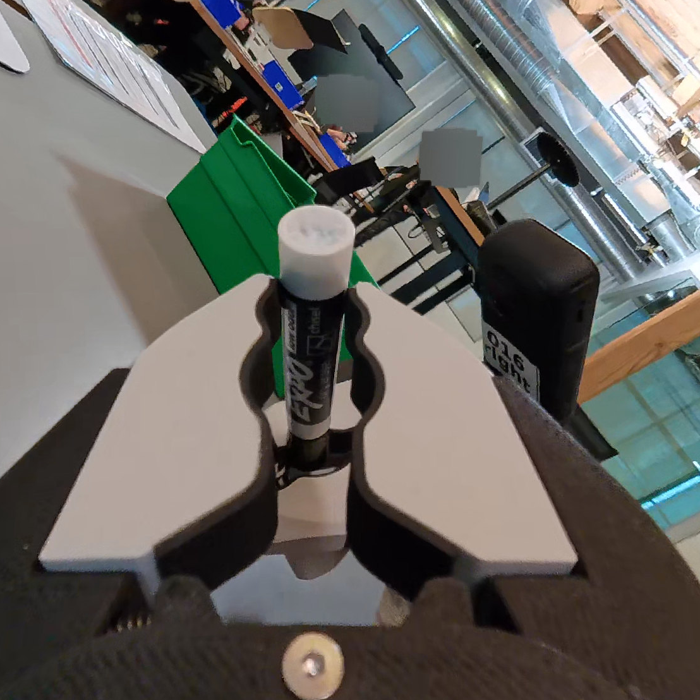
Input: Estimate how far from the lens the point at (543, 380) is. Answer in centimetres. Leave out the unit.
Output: 21.7
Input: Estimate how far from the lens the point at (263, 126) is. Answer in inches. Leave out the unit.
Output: 124.4
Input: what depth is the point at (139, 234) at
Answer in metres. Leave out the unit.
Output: 0.378
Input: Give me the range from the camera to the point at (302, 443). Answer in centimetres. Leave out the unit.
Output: 18.7
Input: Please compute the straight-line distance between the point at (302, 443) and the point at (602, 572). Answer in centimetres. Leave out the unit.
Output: 13.1
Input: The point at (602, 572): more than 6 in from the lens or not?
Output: no
